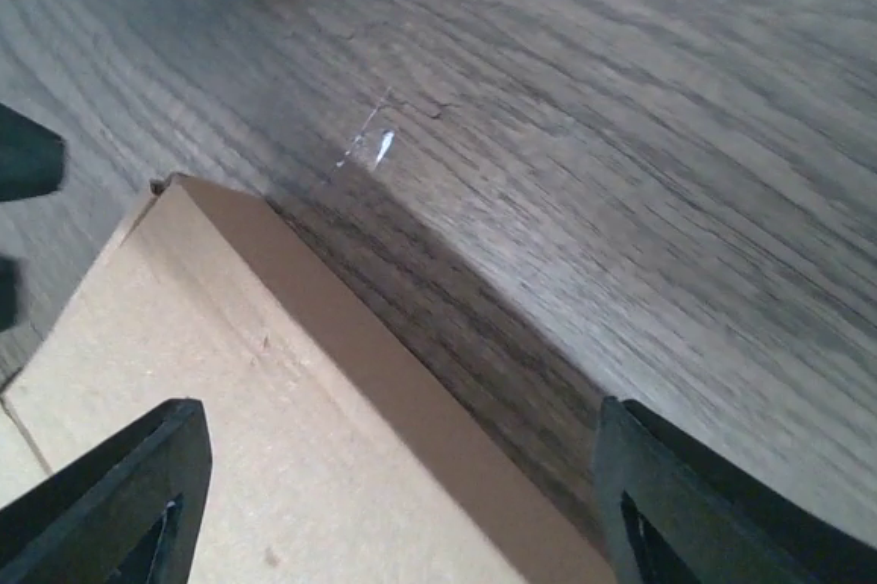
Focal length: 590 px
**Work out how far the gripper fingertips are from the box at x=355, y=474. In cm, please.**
5.2 centimeters

